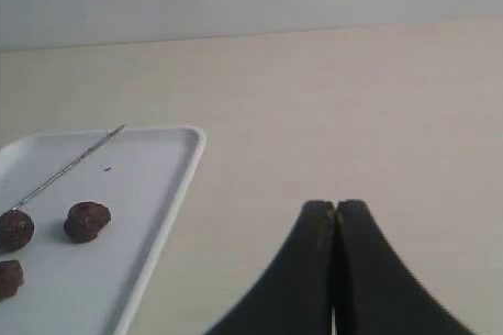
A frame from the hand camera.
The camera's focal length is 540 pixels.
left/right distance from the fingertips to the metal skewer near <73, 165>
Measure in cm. 22.5 cm left
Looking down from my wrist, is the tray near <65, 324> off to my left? yes
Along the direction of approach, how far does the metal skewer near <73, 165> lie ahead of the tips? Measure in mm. 329 mm
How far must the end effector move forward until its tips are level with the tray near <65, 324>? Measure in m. 0.166 m
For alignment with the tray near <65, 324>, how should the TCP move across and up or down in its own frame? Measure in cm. 16.3 cm left, 18.2 cm down
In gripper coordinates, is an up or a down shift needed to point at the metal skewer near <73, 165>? down
